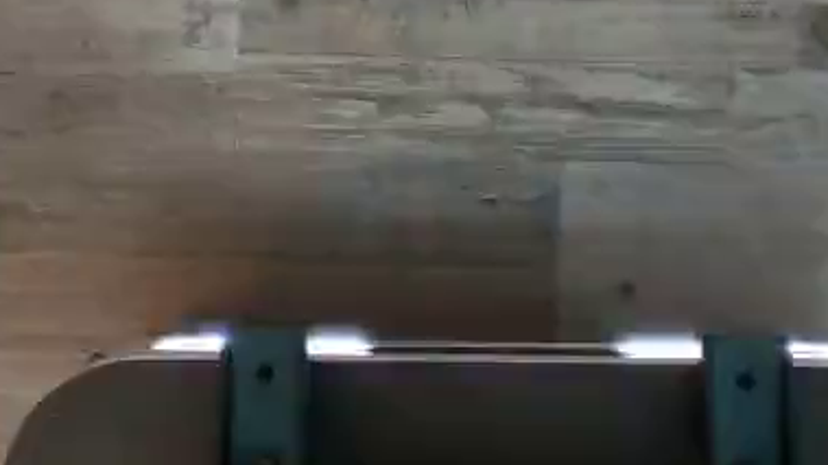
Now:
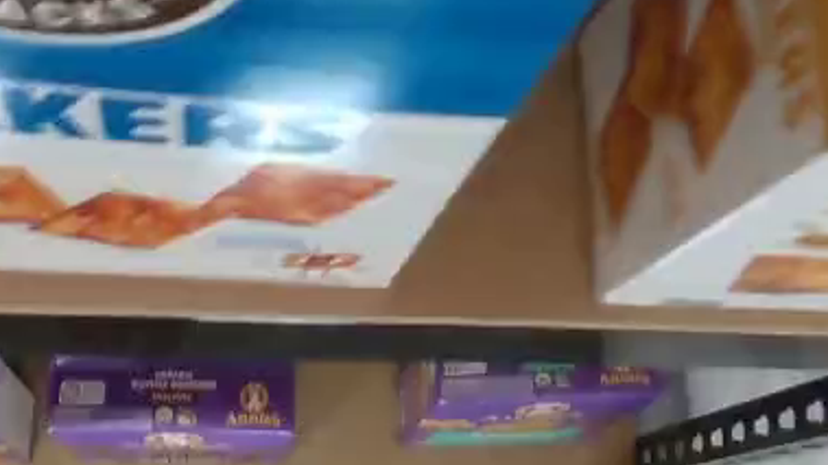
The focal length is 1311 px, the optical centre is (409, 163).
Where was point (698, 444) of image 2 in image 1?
out of view
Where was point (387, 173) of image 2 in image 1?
out of view
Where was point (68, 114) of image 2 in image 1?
out of view
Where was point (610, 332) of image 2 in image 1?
out of view
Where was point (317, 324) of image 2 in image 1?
out of view
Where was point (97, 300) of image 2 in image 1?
out of view
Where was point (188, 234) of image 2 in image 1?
out of view
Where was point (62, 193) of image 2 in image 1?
out of view
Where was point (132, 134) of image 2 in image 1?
out of view
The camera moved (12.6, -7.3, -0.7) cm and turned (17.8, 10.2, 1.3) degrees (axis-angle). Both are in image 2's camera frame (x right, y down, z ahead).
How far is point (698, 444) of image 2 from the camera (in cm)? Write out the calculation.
Match in image 1: out of view, so can't triangulate
Depth ≈ 86.4 cm
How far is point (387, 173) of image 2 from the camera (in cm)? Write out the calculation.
Match in image 1: out of view, so can't triangulate
Depth ≈ 23.3 cm
